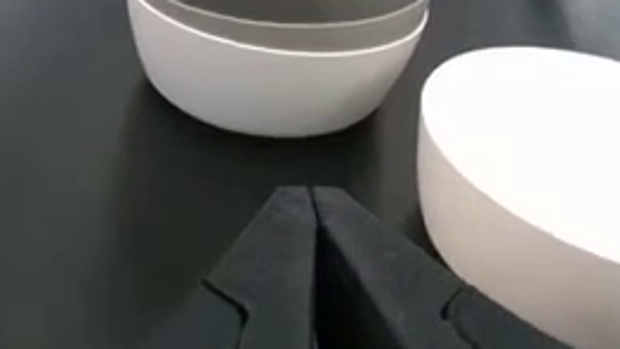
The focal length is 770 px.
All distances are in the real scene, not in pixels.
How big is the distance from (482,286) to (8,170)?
0.208m

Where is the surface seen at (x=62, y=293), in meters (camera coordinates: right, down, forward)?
(-0.093, 0.044, 0.285)

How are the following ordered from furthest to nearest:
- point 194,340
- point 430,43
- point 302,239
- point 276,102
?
point 430,43
point 276,102
point 302,239
point 194,340

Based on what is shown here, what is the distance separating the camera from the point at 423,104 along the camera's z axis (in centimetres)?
32.1

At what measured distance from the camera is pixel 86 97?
1.276 ft

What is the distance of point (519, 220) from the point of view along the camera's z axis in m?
0.274

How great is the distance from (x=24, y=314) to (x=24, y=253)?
0.031 metres

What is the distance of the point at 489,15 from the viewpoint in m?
0.567

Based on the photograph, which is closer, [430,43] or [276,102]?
[276,102]

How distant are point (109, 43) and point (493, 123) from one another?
0.728ft

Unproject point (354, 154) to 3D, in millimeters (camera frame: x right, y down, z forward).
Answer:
(22, -11, 392)

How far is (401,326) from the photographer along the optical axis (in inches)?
2.70

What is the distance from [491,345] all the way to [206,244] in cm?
26.2

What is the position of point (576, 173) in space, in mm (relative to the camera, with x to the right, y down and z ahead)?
(130, -2, 391)

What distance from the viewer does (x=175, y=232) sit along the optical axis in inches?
12.68

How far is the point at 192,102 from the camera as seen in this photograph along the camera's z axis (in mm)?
367

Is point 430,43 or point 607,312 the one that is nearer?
point 607,312

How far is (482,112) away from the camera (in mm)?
372

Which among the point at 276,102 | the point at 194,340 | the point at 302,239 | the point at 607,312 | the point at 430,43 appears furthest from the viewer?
the point at 430,43

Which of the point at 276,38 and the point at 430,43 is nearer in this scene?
the point at 276,38

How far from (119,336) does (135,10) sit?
0.538ft

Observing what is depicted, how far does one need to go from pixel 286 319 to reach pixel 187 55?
291 mm

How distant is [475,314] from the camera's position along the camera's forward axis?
2.79 inches
